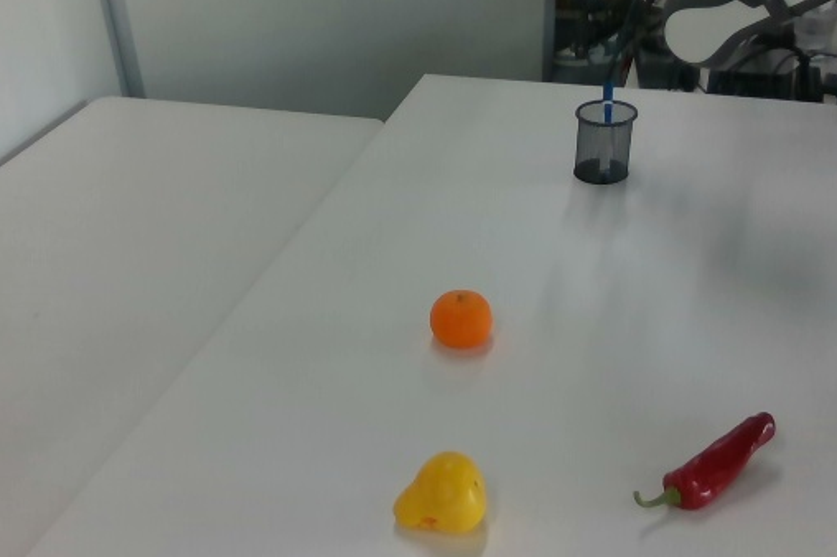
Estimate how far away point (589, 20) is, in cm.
134.9
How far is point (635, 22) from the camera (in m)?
1.33
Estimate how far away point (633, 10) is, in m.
1.31
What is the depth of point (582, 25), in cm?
137.1
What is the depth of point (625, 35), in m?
1.45
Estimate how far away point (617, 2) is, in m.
1.33
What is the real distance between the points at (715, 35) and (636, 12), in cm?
20.6
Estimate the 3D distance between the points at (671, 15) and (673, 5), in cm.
1.1
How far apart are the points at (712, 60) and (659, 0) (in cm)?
15.5
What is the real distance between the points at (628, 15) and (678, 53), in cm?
17.4
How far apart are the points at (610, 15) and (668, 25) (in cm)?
20.2
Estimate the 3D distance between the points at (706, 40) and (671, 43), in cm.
4.7
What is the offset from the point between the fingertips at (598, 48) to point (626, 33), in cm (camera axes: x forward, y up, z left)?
-1.8, 1.6, -3.6
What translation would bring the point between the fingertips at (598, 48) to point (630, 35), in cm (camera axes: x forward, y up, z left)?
-2.4, 1.2, -3.9
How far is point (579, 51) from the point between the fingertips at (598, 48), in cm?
5.0
